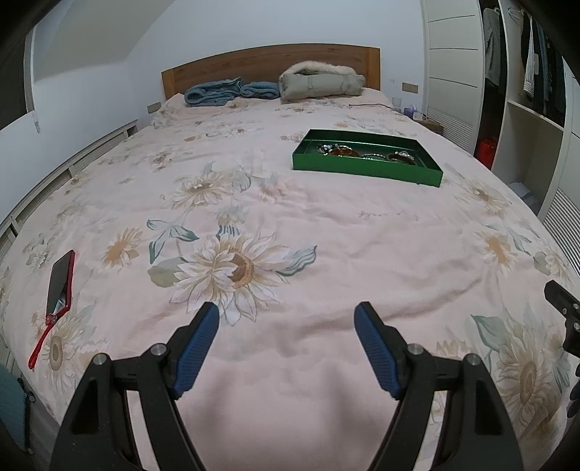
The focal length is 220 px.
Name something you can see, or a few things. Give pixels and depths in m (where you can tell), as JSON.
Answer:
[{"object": "green tray", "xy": [366, 170], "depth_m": 0.382}, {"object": "pale pink quilt", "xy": [326, 236], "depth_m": 0.267}, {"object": "grey fur-trimmed coat", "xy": [321, 82], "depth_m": 1.085}, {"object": "red-framed hand mirror", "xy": [60, 281]}]

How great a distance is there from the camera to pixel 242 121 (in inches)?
33.82

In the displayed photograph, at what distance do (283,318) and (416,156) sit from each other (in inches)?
20.59

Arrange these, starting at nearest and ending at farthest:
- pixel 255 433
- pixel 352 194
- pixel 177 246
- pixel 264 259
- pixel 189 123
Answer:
pixel 255 433 → pixel 264 259 → pixel 177 246 → pixel 352 194 → pixel 189 123

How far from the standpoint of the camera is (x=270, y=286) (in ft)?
0.71

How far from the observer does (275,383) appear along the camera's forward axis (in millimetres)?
151

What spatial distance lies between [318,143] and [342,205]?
1.044 feet

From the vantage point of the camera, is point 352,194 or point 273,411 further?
point 352,194

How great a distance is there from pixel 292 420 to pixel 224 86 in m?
1.71

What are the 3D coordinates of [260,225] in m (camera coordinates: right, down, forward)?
(-0.035, -0.024, 0.290)

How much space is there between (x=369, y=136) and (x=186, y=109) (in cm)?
135.8

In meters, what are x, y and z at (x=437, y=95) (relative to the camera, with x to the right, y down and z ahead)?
(1.276, -1.265, 1.246)

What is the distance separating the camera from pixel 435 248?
237 mm

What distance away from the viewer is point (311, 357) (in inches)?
6.48

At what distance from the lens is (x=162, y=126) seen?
1.16 meters

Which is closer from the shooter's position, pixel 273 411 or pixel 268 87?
pixel 273 411

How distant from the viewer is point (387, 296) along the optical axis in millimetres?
197

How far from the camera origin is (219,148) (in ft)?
1.88
